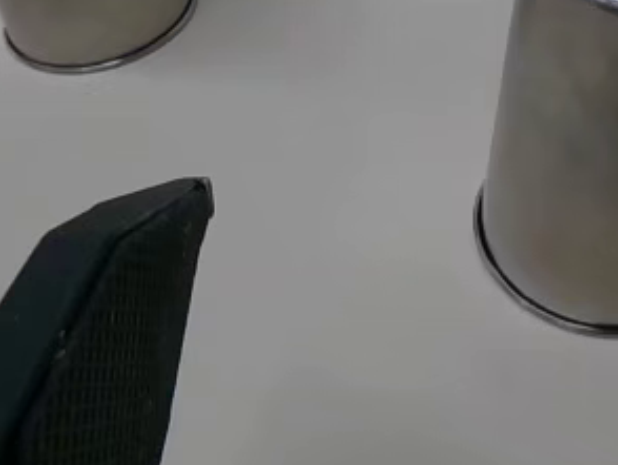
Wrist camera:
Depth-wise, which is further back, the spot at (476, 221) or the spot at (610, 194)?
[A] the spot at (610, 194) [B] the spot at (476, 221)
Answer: B
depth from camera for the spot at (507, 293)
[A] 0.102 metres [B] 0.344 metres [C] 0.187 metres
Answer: C
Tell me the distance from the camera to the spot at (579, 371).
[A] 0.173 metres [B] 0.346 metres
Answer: A
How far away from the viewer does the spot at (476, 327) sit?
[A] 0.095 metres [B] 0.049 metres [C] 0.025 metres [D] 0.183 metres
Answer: D
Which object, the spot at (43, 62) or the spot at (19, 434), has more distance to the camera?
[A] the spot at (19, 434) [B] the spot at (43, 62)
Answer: B
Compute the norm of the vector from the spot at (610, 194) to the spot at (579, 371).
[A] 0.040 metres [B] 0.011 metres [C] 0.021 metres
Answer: A
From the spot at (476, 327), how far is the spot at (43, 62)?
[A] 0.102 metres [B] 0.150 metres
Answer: B
